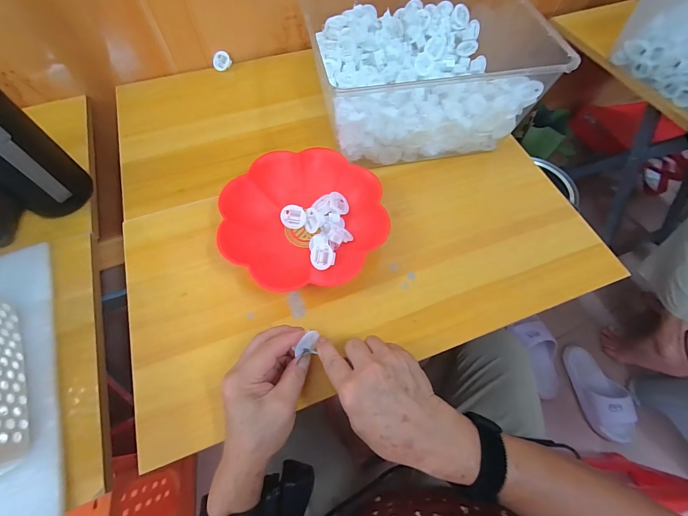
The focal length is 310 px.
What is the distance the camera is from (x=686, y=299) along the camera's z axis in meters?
0.609

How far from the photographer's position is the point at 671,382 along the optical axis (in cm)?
70.3

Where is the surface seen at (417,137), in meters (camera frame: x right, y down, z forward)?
(0.099, -0.163, 0.412)

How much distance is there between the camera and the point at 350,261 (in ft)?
1.217

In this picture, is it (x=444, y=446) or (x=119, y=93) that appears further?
(x=119, y=93)

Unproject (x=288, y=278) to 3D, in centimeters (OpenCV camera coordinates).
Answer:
(-6.3, 2.3, 34.7)

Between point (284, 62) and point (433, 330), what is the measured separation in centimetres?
54.2

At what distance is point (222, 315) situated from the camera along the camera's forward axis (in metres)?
0.349

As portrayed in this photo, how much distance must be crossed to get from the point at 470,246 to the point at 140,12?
0.605 metres

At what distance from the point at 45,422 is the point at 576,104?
148.2 centimetres

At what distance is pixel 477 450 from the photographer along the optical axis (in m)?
0.238

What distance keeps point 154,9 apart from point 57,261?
15.78 inches

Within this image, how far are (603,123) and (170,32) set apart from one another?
1343mm

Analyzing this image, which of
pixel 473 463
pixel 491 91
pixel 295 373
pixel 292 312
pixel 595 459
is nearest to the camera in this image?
pixel 473 463

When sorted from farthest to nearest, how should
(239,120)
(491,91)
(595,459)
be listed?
(595,459) > (239,120) > (491,91)

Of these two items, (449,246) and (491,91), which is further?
(491,91)

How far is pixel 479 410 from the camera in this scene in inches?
18.56

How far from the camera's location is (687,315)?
62.0 centimetres

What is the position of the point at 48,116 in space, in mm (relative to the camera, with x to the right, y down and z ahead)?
(-461, -220, 476)

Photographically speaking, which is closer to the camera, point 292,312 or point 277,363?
point 277,363

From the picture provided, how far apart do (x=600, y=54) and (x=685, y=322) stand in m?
0.562

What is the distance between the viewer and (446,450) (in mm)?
233

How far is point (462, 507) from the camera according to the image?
307 mm
